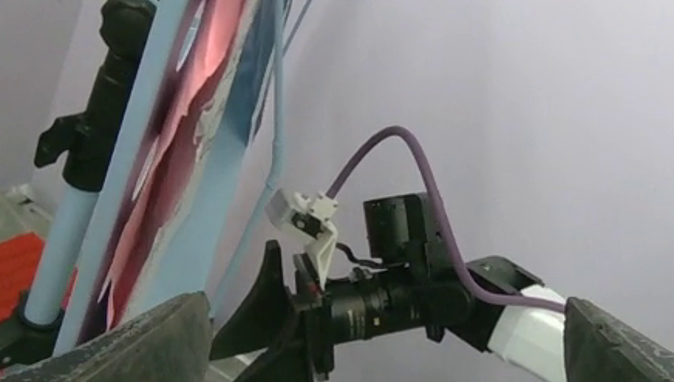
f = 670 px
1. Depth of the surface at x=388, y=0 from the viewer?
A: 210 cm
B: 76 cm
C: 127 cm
B
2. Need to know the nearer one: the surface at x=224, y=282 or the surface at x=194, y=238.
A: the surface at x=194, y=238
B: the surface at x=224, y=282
A
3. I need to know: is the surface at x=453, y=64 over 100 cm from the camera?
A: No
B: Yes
A
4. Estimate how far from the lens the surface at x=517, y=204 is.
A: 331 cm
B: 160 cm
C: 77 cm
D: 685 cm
C
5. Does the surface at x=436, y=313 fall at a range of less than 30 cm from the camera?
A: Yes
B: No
B
